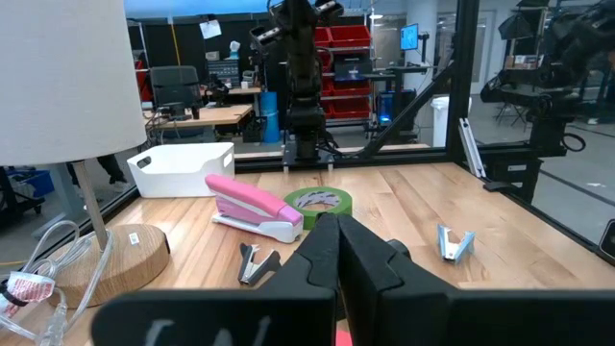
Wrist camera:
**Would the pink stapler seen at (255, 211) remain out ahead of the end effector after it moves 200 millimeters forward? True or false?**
True

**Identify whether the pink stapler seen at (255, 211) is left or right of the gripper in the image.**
Left

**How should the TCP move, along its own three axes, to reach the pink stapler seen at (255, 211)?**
Left: 95 millimeters; down: 157 millimeters; forward: 330 millimeters

